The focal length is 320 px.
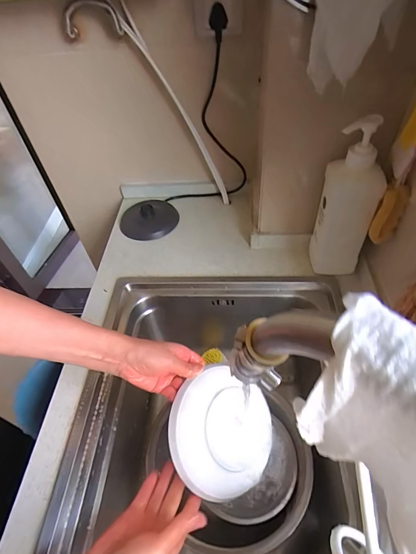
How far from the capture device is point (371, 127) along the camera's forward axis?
440 millimetres

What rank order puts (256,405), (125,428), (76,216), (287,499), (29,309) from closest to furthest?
(29,309)
(256,405)
(287,499)
(125,428)
(76,216)

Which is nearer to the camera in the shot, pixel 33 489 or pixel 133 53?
pixel 33 489

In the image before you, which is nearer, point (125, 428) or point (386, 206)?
point (386, 206)

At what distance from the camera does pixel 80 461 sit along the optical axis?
0.456 m

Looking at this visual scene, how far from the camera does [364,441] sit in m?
0.150

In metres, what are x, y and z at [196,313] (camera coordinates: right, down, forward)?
(-0.026, 0.086, 0.754)

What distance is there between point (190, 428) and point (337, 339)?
0.340 metres

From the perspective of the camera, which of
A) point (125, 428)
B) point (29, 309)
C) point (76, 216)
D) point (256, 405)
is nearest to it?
point (29, 309)

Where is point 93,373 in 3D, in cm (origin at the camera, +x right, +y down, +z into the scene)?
(-18.6, 15.7, 52.3)

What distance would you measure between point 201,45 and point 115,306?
51.0 centimetres

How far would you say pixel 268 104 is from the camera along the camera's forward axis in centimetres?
79.7

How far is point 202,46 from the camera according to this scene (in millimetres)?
577

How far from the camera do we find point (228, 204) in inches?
30.78

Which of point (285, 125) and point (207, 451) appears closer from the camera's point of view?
point (207, 451)

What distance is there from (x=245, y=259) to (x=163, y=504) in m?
0.436

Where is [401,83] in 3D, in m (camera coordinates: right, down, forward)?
(0.264, -0.264, 0.440)

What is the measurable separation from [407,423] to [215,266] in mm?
553

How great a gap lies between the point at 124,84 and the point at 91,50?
74 millimetres

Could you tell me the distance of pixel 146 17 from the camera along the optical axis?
0.548 metres

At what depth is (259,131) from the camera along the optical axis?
93.0cm

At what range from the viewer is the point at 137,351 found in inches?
16.55

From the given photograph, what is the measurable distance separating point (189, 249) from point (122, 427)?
39.7 cm
